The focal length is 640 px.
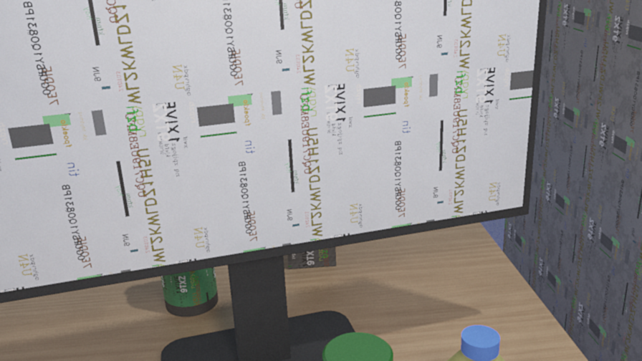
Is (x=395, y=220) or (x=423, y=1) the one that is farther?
(x=395, y=220)

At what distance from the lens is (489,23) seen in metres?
0.607

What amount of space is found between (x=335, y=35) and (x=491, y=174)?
0.228m

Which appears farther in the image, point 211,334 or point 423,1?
point 211,334

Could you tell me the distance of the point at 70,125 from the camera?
53.8 cm

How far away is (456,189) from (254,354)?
0.277 metres

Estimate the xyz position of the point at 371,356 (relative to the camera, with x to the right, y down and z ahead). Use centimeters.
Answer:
(4.0, 14.0, 50.8)

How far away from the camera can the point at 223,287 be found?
0.857 m

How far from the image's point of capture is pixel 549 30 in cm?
123.4

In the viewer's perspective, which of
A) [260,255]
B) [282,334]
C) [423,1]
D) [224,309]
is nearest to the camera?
[423,1]

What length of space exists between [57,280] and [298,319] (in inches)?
11.42

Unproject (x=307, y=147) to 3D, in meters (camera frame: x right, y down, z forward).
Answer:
(-0.013, -0.031, 0.602)

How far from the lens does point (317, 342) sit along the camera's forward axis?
72.0cm

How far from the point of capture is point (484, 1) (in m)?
0.597

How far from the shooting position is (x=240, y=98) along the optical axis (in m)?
0.568

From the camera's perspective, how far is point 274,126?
586 millimetres

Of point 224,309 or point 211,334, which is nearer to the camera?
point 211,334

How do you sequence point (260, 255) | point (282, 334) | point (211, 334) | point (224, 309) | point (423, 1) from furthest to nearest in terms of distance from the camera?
1. point (224, 309)
2. point (211, 334)
3. point (282, 334)
4. point (260, 255)
5. point (423, 1)

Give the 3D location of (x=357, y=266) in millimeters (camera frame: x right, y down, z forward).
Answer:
(51, 121, 893)

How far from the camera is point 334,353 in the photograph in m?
0.513

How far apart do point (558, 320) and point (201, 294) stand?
0.823 meters

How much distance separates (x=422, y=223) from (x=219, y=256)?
212 millimetres

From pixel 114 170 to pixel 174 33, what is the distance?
0.433 feet
